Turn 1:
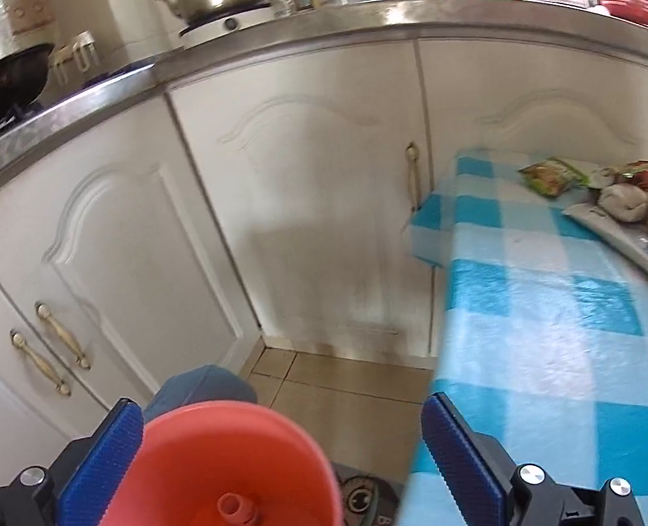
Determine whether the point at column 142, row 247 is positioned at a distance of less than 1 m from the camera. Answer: yes
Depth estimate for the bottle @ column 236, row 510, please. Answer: 0.337 m
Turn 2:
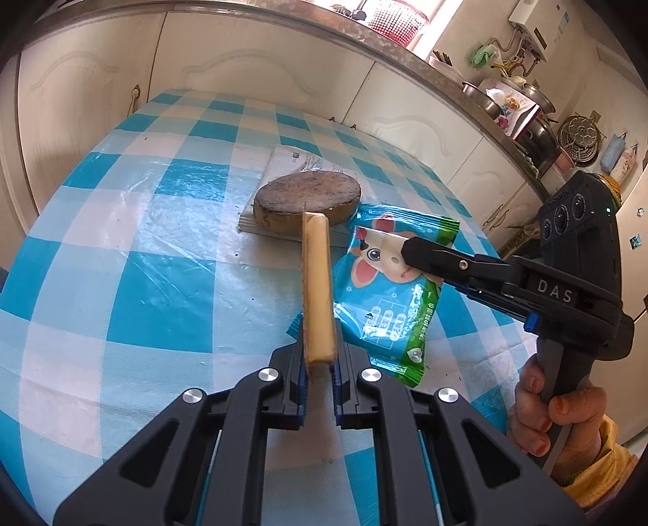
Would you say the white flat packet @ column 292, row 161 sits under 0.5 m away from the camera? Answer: yes
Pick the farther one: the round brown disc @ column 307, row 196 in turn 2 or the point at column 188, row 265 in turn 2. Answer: the round brown disc @ column 307, row 196 in turn 2
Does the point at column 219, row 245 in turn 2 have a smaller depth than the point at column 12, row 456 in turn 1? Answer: yes
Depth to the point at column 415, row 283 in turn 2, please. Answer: 0.139 m
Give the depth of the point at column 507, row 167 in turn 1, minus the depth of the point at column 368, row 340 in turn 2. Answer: 0.271 m
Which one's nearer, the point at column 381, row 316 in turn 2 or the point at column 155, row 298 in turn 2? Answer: the point at column 155, row 298 in turn 2
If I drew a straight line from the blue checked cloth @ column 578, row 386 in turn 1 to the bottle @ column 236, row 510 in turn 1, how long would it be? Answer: 0.376 m
